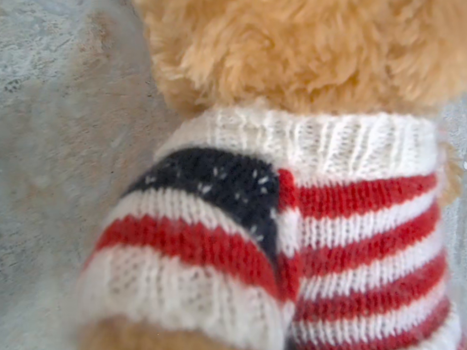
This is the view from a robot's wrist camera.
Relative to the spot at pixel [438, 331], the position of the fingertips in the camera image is higher.
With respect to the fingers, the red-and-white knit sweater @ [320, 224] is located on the right.
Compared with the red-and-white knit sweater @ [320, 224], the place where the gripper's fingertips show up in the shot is lower.
